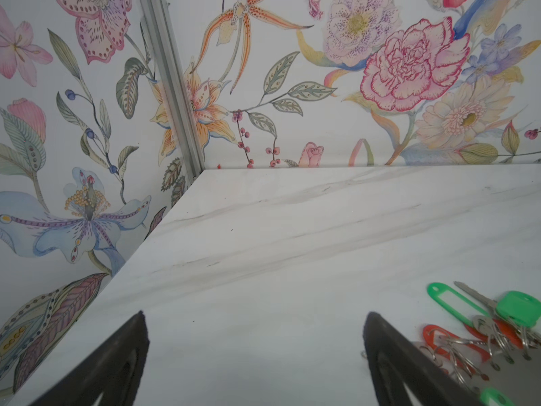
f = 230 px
How much greater is the camera distance to the point at (300, 104) than to the point at (462, 210)? (in centimeters) No need to be exact. 13
What is the true 3D distance from the point at (467, 273) to the point at (75, 129)? (in centimeters) No need to be exact. 49
Depth reading at the point at (458, 321)? (in centimeters) No need to be exact. 21
I want to know how far the point at (286, 16) is from the point at (453, 154). (in centimeters) No need to be exact. 40
Give the depth of the point at (75, 129) relative to the camera. (in centimeters) No need to be exact. 28
how about the point at (467, 273), is it farther than 10 cm from the camera
Yes or no? Yes.
what's the real distance the point at (458, 321) to the point at (300, 104)
(in centimeters) No need to be exact. 39
I want to know how far the point at (453, 154) is from the camera. (in centimeters) No need to be exact. 47
